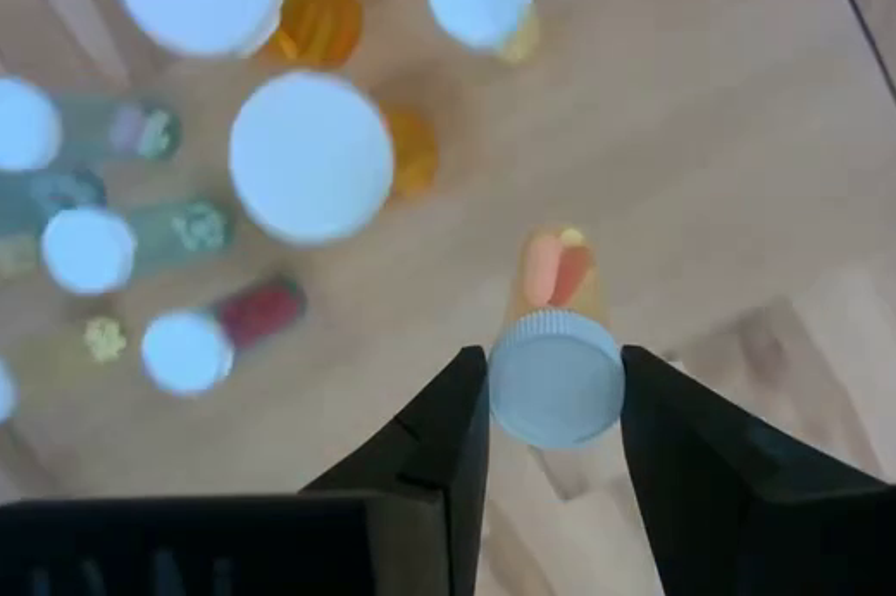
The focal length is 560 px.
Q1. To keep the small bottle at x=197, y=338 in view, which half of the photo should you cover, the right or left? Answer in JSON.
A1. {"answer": "right"}

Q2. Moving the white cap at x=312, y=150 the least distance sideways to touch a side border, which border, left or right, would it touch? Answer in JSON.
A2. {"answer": "left"}

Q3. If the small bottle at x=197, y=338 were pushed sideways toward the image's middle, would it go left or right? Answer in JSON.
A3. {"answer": "right"}

